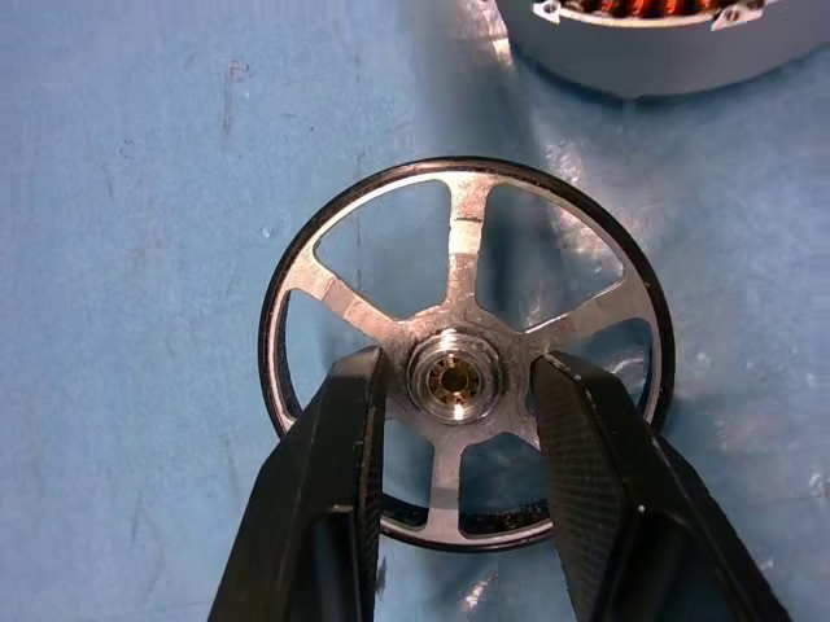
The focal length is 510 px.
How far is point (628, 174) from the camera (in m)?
0.121
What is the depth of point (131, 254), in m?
0.174
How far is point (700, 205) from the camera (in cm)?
11.5
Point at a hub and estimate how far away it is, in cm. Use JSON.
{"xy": [454, 375], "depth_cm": 10.8}
